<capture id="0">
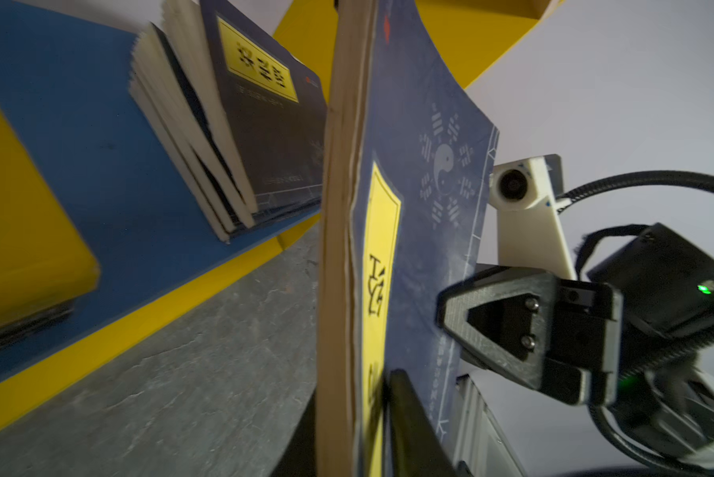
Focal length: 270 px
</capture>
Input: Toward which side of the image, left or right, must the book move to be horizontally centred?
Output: right
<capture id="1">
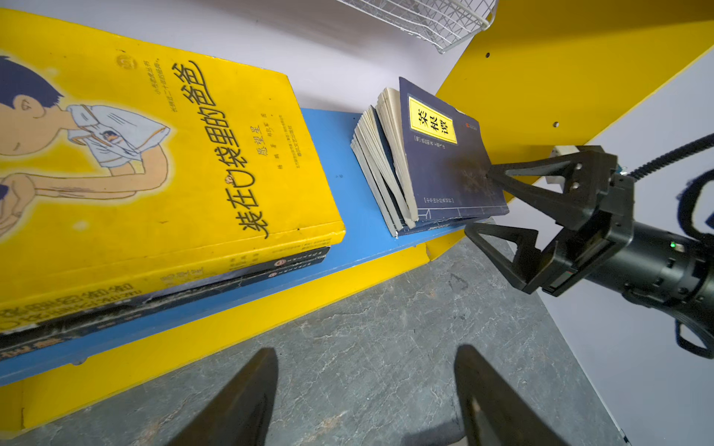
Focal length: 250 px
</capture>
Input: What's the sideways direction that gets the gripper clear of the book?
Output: right
